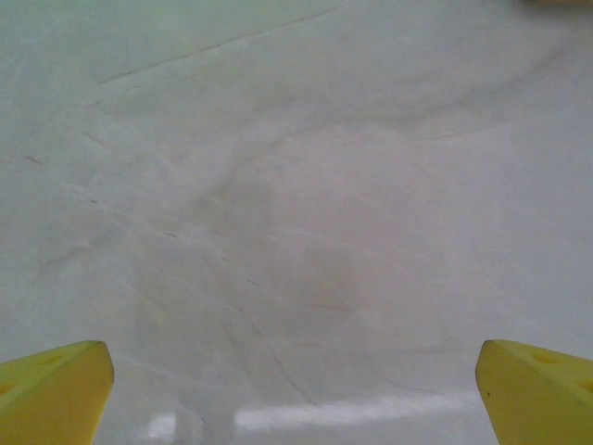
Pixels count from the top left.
### Depth estimate for point 120,308, please. (in cm) Tell me briefly.
14.6 cm or so.

### Depth to point 65,331, please. (in cm) Tell me briefly.
About 14.3 cm.

### please estimate depth for point 131,327
(in cm) Tell me briefly.
Looks like 14.7 cm.

